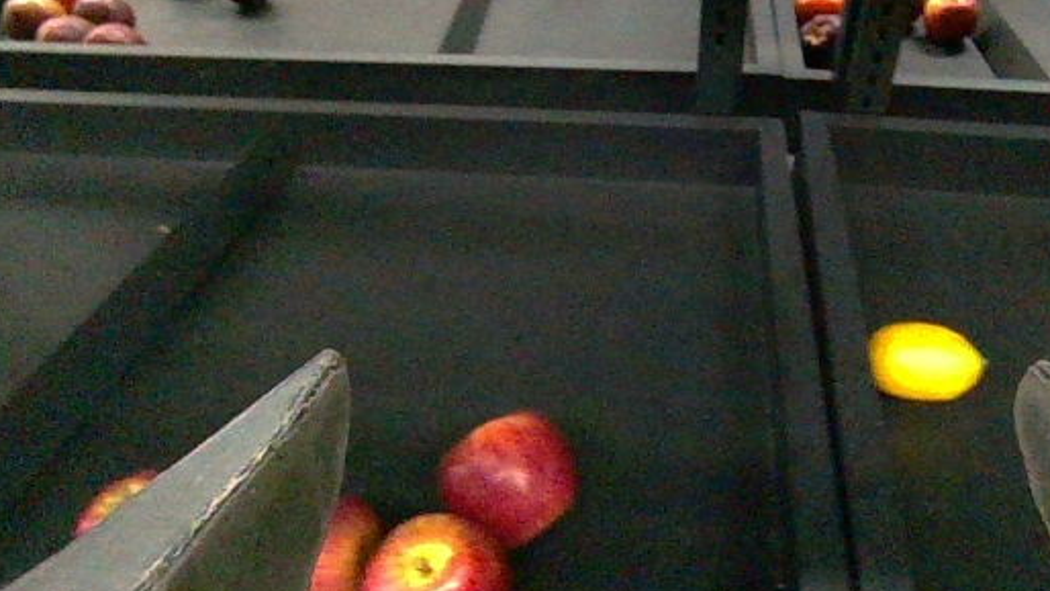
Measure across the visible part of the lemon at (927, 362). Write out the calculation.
Real size ≈ 5.8 cm
Endpoints: (927, 324), (927, 399)
Size in the image = 399 - 324 = 75 px
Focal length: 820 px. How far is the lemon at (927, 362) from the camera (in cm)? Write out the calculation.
Distance = focal length × real size / size in the image = 820 × 5.8 / 75 = 63.4 cm
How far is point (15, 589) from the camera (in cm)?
6.3
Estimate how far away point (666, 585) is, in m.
0.497
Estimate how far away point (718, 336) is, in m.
0.691
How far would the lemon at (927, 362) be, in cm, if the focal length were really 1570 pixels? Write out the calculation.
Distance = focal length × real size / size in the image = 1570 × 5.8 / 75 = 121.4 cm
